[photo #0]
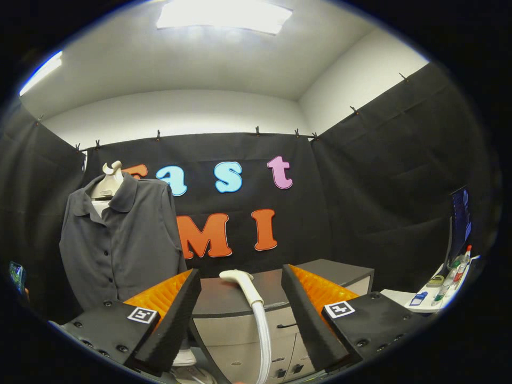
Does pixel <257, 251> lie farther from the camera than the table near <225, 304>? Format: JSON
{"result": true}
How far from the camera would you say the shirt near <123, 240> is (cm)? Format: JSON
{"result_cm": 36.7}
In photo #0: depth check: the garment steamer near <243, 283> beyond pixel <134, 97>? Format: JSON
{"result": false}
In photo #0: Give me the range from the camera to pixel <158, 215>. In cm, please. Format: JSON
{"result_cm": 43.5}
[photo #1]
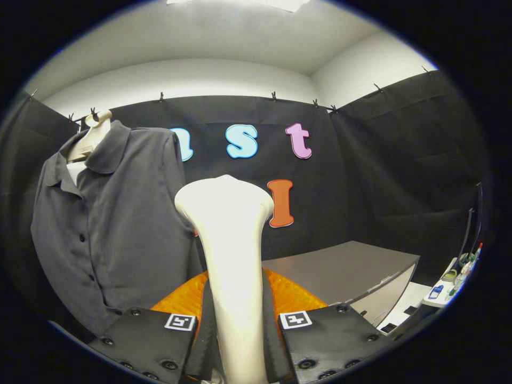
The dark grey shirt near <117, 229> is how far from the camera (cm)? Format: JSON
{"result_cm": 23.0}
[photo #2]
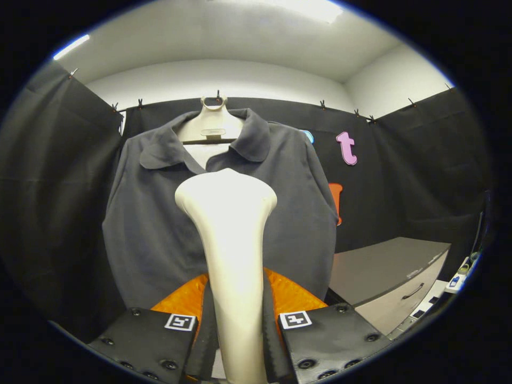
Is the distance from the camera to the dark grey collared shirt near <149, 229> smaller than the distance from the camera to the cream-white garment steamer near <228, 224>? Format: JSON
{"result": false}
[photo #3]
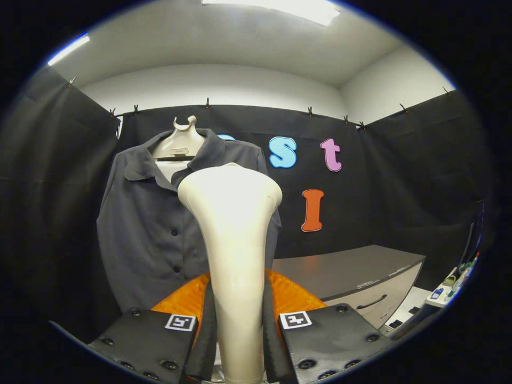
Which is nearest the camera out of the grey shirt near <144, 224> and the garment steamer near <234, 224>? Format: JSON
{"result": "garment steamer"}
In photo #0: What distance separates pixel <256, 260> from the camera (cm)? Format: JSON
{"result_cm": 114.0}
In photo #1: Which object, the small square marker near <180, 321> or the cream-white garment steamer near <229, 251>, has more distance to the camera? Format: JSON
{"result": "cream-white garment steamer"}
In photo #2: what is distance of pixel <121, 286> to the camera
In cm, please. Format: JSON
{"result_cm": 19.8}
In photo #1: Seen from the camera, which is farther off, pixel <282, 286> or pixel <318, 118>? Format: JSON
{"result": "pixel <318, 118>"}
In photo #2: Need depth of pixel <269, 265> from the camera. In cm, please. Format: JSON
{"result_cm": 27.5}
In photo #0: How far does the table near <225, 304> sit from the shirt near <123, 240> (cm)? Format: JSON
{"result_cm": 34.6}
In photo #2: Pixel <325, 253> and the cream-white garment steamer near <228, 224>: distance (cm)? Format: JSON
{"result_cm": 25.5}
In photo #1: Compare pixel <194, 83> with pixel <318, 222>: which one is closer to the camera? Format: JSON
{"result": "pixel <318, 222>"}
